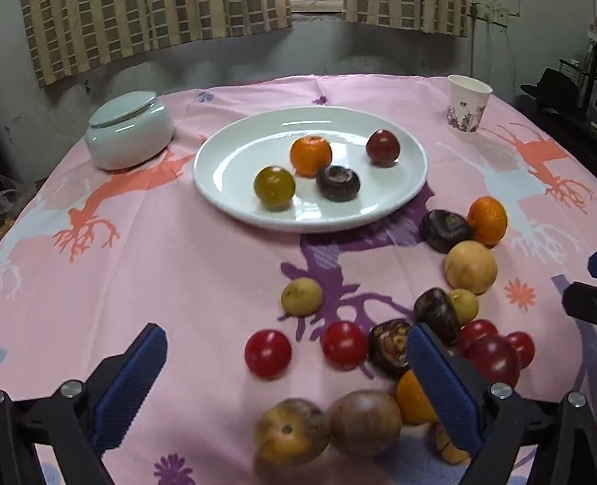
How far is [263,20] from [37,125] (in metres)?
0.98

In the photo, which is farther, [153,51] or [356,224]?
[153,51]

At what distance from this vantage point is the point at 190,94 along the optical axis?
21.38 inches

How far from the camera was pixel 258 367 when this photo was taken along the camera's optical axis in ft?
0.57

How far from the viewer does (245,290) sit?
9.18 inches

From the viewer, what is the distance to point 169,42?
0.71 m

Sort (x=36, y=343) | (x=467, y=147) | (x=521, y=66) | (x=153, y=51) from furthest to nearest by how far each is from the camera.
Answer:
1. (x=521, y=66)
2. (x=153, y=51)
3. (x=467, y=147)
4. (x=36, y=343)

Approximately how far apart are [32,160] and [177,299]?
1.32m

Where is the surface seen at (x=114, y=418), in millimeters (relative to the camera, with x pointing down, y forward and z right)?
(48, 62, -49)

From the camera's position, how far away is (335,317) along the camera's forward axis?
216 mm

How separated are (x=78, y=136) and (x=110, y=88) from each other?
24.0 centimetres

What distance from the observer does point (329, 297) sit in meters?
0.23

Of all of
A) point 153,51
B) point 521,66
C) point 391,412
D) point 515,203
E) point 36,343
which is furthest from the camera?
point 521,66

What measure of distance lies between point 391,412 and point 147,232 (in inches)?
10.44

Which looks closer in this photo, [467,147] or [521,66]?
[467,147]

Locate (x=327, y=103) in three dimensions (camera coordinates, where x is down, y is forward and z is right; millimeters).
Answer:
(-227, 469, 49)

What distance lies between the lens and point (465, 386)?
0.236 ft

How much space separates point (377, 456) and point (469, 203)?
10.53 inches

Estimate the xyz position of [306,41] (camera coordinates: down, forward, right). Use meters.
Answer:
(-0.681, 0.887, 0.034)

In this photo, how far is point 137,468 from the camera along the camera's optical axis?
0.13 m

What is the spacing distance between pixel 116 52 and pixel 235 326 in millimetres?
1039

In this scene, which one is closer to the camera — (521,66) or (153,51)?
(153,51)

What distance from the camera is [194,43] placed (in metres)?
0.83
